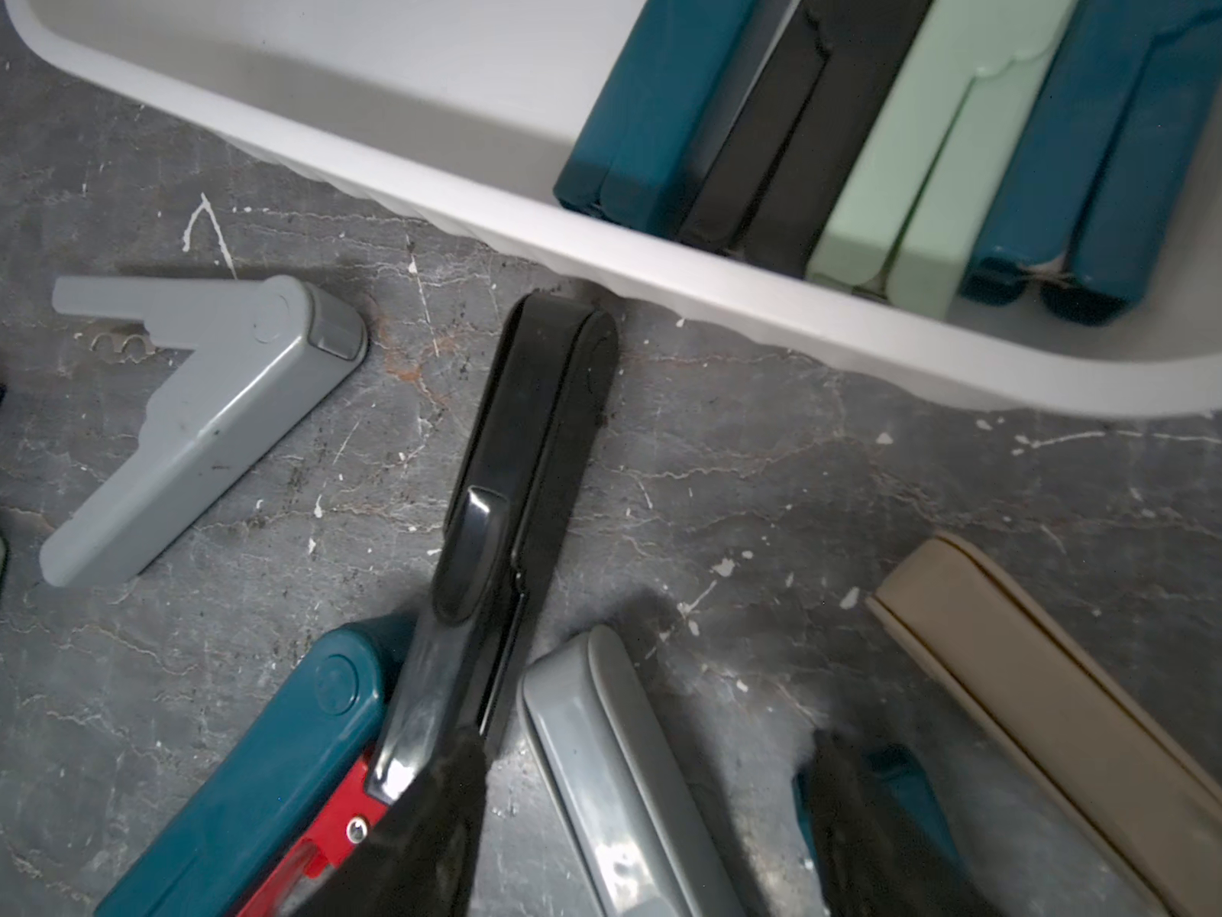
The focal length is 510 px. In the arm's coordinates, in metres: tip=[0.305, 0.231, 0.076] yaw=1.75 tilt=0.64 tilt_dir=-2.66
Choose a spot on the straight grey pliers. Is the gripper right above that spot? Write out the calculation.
Straight grey pliers: pixel (606, 761)
Going straight down, the gripper lands at: (701, 668)
Error right in the picture ≈ -0.020 m
Error up in the picture ≈ -0.016 m
Picture right, in the arm's axes = (cos(yaw), sin(yaw)) = (cos(1.75), sin(1.75)) = (-0.178, 0.984)
Picture up, in the arm's axes = (-sin(yaw), cos(yaw)) = (-0.984, -0.178)
Move = error right × picture right + error up × picture up = -0.020 × (-0.178, 0.984) + (-0.016) × (-0.984, -0.178) = (0.019, -0.017) m
New position = tip + move = (0.305, 0.231) + (0.019, -0.017) = (0.324, 0.214) m
Length of the move = √(0.019² + (-0.017)²) = 0.025 m
Lined up (within 0.02 m)? 0.025 ≥ 0.02, so no
